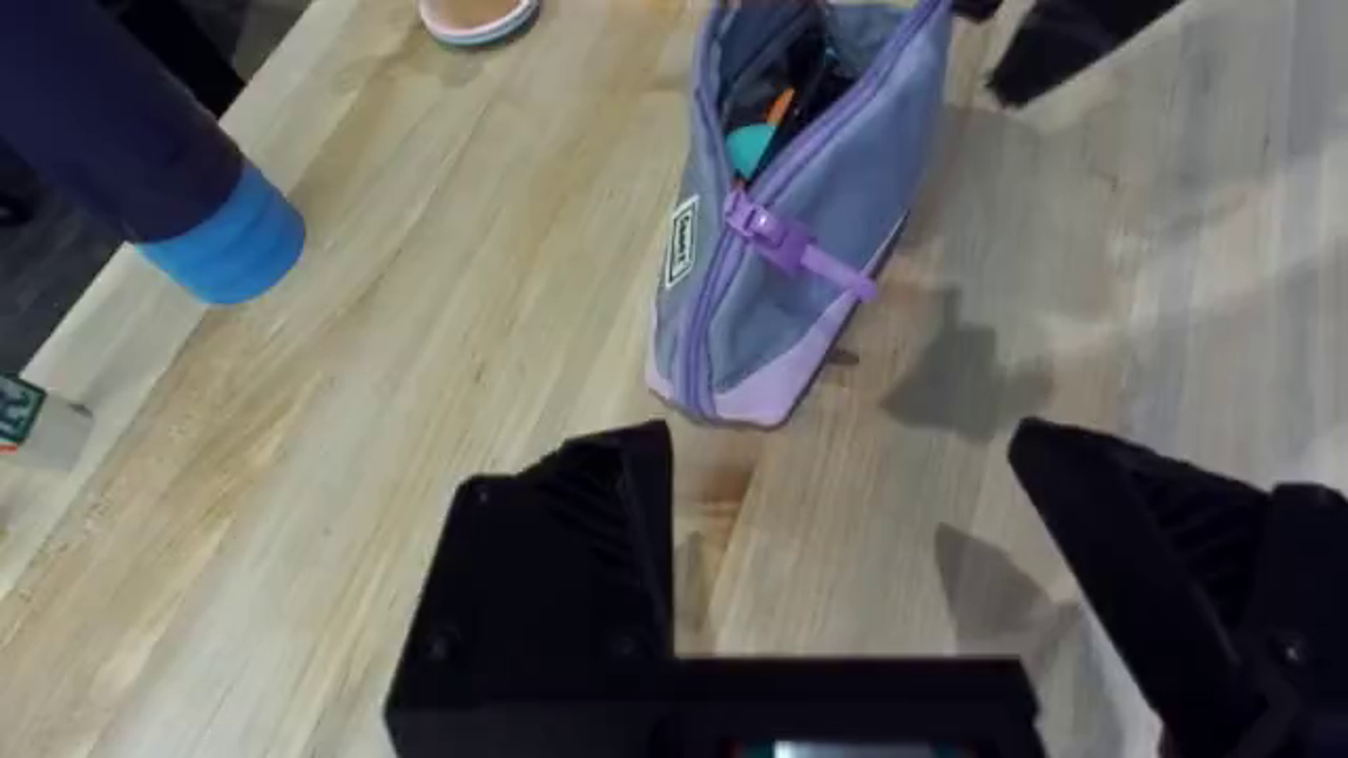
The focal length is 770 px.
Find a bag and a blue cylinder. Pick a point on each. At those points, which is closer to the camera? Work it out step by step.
Bag: pixel (780, 241), depth ≈ 28.5 cm
Blue cylinder: pixel (110, 129), depth ≈ 33.4 cm
Compare the depths: 28.5 < 33.4
Closer: bag
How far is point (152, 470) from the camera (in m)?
0.386
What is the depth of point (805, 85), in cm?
39.0
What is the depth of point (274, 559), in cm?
35.4
